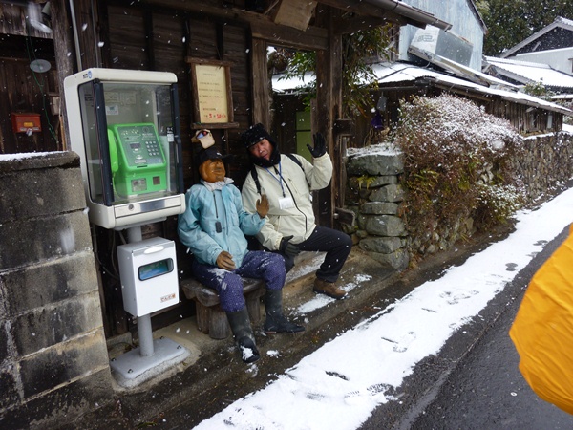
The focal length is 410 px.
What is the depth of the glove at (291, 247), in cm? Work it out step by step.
Edge pixels: (290, 235), (290, 257)
Physical size ≈ 14.8 cm
Apparent size = 257 - 235 = 22 px
Distance = focal length * physical size / apparent size = 410 * 14.8 / 22 = 275.8 cm
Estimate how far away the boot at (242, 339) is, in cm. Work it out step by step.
Edge pixels: (236, 310), (250, 362)
Physical size ≈ 34.1 cm
Apparent size = sqrt((250 - 236)^2 + (362 - 310)^2) = 54 px
Distance = focal length * physical size / apparent size = 410 * 34.1 / 54 = 258.9 cm
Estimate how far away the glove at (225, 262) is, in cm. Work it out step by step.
Edge pixels: (225, 251), (225, 270)
Physical size ≈ 11.3 cm
Apparent size = 270 - 251 = 19 px
Distance = focal length * physical size / apparent size = 410 * 11.3 / 19 = 243.8 cm
